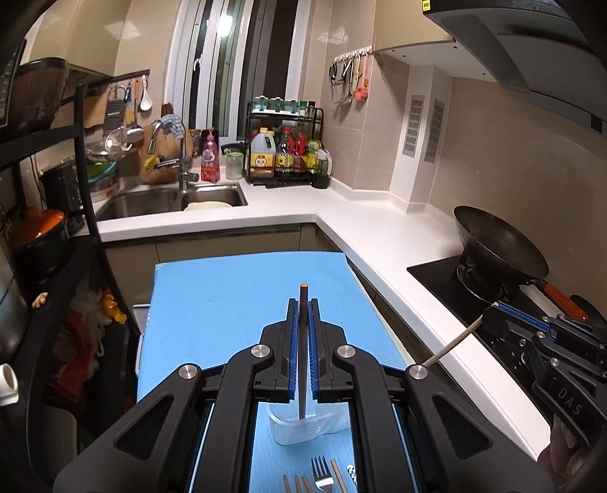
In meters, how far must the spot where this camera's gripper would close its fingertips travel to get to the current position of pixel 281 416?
0.136

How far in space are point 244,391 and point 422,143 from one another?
1063mm

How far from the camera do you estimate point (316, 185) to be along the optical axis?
45.18 inches

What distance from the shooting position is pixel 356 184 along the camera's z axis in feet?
3.281

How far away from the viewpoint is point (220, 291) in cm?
51.8

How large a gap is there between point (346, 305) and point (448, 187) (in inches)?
30.97

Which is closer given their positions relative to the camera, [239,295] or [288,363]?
[288,363]

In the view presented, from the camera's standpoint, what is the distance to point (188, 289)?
1.665ft

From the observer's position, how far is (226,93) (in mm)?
1052

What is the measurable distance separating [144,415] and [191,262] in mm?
621

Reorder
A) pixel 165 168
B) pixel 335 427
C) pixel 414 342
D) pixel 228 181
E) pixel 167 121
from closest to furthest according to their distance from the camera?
pixel 335 427
pixel 414 342
pixel 167 121
pixel 165 168
pixel 228 181

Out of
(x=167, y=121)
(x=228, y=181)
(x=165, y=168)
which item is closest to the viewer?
(x=167, y=121)

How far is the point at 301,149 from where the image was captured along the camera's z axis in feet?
3.784

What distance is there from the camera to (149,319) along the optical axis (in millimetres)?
404

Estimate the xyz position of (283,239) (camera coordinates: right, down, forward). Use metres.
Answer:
(-0.074, -0.029, 0.863)

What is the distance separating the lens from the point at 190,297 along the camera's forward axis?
48.4cm

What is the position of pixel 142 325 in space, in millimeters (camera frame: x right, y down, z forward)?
(-692, 335, 785)

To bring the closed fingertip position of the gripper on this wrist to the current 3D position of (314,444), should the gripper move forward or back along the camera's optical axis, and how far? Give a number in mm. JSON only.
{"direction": "forward", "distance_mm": 122}

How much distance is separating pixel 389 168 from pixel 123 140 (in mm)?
1328

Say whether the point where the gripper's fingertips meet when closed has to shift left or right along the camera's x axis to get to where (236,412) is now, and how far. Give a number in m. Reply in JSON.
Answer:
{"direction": "left", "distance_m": 0.017}

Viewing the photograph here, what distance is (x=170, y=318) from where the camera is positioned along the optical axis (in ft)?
1.384

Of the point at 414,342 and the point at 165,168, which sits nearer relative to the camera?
the point at 414,342

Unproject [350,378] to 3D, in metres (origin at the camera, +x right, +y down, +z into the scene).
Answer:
(0.015, 0.042, 0.065)

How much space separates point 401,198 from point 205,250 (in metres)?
0.871

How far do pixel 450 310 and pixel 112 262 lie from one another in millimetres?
1066

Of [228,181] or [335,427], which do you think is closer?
[335,427]

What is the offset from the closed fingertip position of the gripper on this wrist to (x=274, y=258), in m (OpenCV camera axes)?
(-0.082, -0.005, 0.512)
